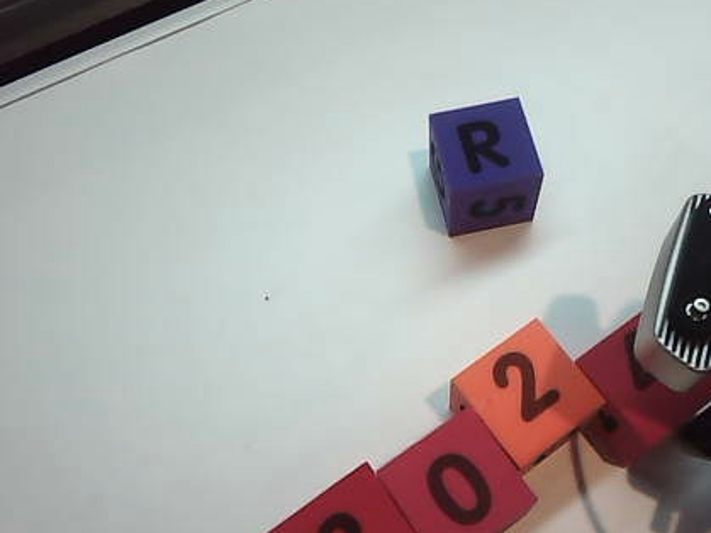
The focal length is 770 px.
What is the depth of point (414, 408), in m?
0.40
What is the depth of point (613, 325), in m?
0.42
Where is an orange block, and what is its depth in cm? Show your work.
Position in the image: (526, 389)
Opposite edges: (487, 355), (561, 443)
Span in the image = sqrt((561 - 487)**2 + (443 - 355)**2) = 115 px
Real span ~ 5.1 cm
Distance = focal length * real span / span in the image = 770 * 5.1 / 115 = 34.1 cm
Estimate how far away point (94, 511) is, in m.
0.37
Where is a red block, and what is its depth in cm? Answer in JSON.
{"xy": [357, 508], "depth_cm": 32.8}
